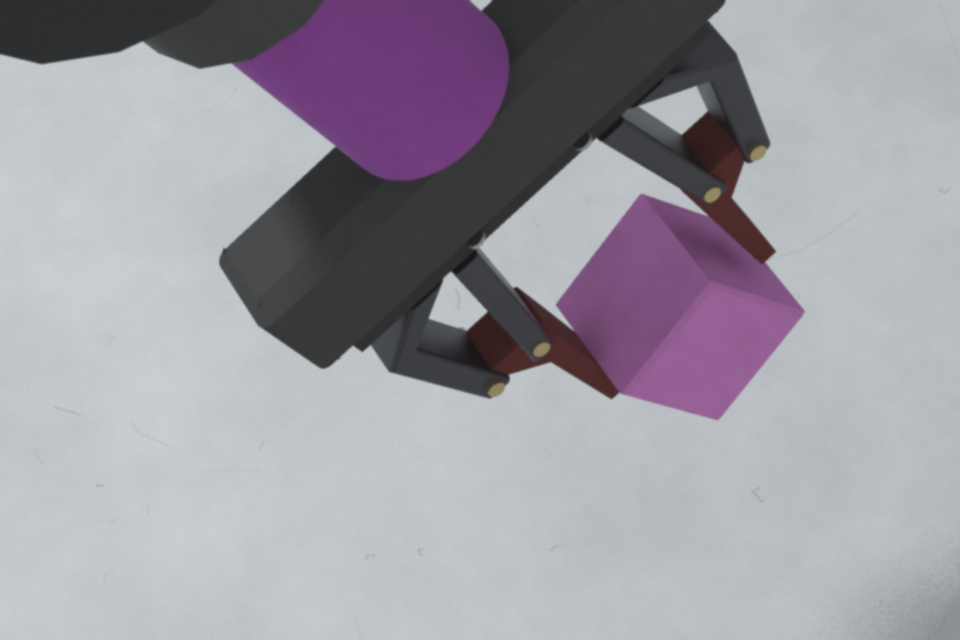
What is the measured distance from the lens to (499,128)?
722mm

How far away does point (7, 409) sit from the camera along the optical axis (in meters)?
1.01

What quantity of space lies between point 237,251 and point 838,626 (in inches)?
11.86

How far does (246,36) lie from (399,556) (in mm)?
357

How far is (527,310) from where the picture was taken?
0.78 m

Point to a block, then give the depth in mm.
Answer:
(678, 309), 793 mm

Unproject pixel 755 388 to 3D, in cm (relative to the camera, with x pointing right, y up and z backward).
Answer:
(8.7, -2.2, -100.4)

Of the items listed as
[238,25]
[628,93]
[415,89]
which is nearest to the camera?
[238,25]

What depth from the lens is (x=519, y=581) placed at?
0.97 meters

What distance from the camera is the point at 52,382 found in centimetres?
101.0

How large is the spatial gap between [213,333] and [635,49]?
323 mm

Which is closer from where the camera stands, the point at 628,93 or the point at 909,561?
the point at 628,93

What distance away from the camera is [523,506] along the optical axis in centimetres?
98.6

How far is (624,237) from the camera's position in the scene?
810mm

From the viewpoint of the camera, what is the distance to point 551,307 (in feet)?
3.35

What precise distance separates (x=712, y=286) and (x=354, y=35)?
0.15m

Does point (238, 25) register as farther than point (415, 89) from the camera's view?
No

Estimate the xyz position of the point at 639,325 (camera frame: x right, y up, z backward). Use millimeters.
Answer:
(40, -1, -801)
